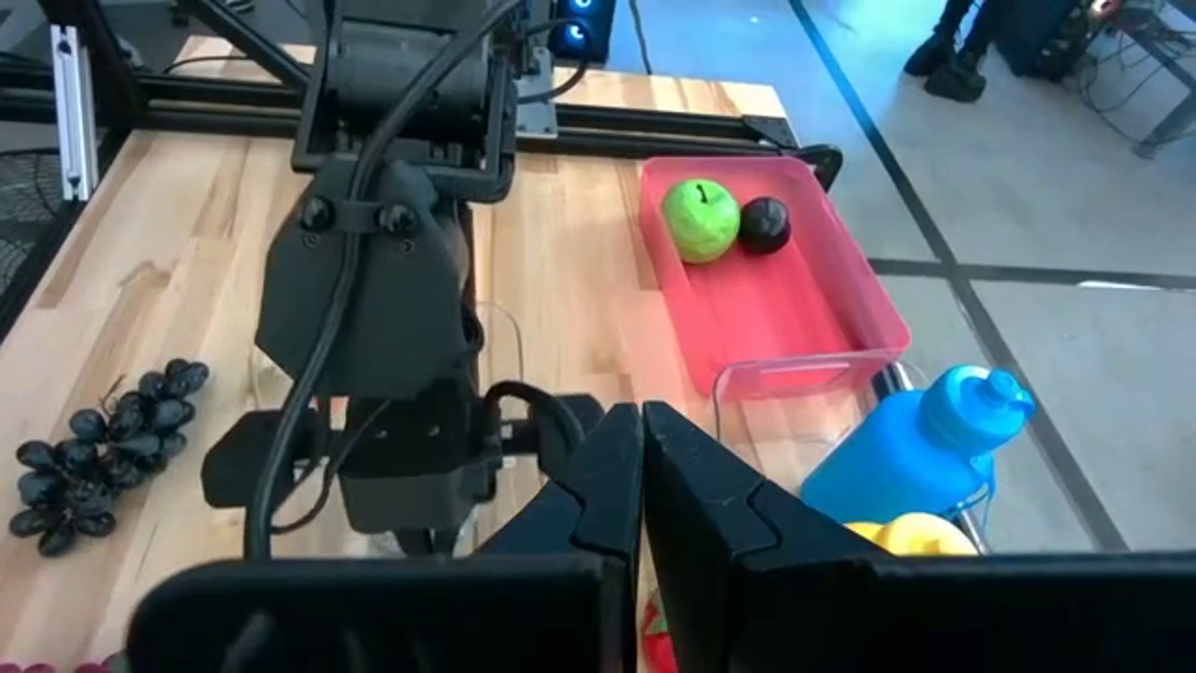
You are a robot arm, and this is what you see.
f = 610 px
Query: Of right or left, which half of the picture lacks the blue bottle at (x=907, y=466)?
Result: left
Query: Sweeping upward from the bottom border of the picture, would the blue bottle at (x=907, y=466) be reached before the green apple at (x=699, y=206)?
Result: yes
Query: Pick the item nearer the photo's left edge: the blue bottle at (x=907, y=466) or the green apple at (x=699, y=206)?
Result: the green apple
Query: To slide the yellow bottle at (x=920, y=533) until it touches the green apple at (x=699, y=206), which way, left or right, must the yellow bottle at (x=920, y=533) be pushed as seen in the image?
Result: left
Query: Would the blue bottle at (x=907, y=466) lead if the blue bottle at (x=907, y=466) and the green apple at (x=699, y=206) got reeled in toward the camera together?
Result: yes
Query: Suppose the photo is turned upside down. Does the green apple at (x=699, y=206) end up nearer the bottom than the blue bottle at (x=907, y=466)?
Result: yes
